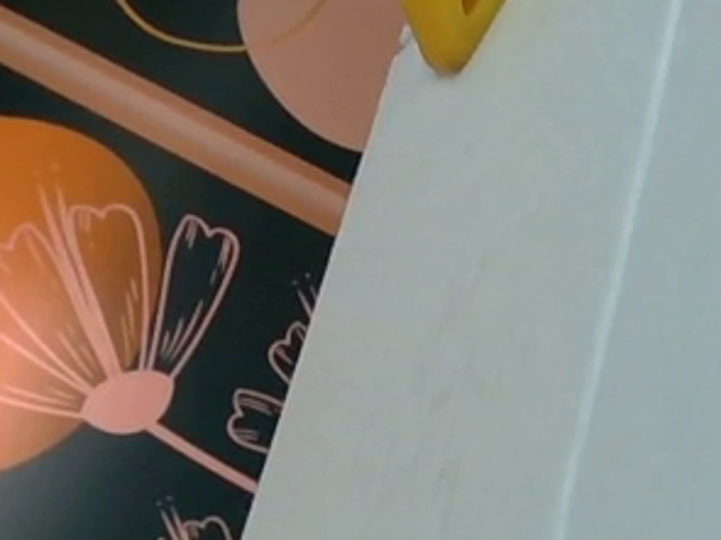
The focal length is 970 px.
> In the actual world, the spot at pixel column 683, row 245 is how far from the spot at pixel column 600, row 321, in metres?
0.011 metres.
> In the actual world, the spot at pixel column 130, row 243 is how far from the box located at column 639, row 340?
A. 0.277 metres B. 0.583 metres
B
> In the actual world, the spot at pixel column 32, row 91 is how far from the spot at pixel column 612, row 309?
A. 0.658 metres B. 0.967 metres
A
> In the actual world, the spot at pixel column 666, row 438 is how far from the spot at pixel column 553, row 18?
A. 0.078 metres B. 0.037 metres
A
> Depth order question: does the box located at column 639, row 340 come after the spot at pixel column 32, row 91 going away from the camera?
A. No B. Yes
A
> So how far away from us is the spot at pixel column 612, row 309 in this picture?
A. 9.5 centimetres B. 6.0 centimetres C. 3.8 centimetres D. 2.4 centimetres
A
